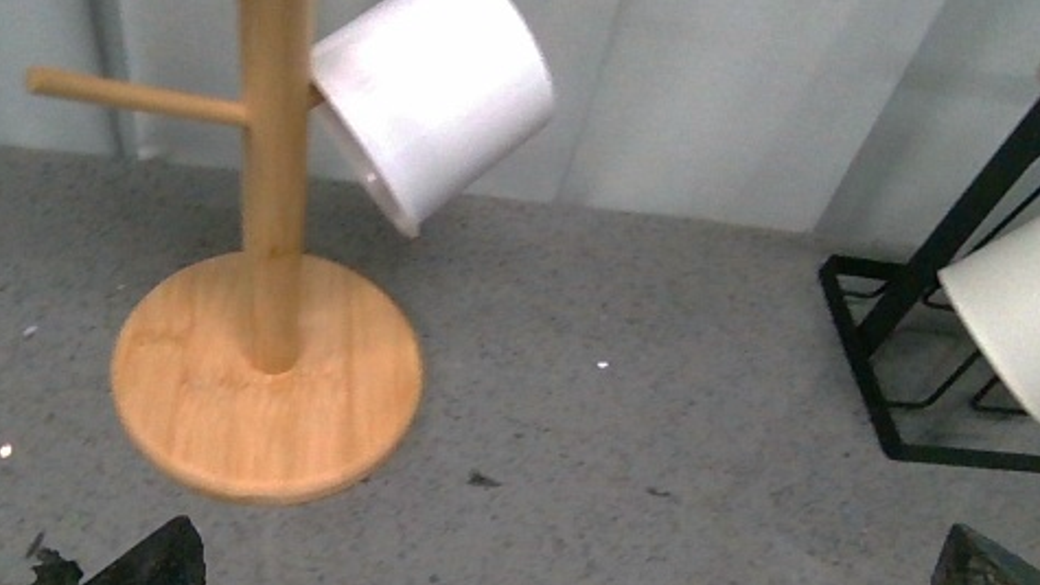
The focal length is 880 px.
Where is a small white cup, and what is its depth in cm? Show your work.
Position in the image: (434, 84)
Edge pixels: (379, 5), (487, 167)
Apparent size = √((487 - 379)² + (167 - 5)²) = 195 px
Actual size ≈ 6.2 cm
Depth = focal length × actual size / apparent size = 880 × 6.2 / 195 = 28.0 cm
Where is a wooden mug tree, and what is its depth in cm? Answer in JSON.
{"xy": [266, 369], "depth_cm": 36.9}
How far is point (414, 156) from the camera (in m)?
0.278
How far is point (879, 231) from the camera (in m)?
0.549
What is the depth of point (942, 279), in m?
0.387
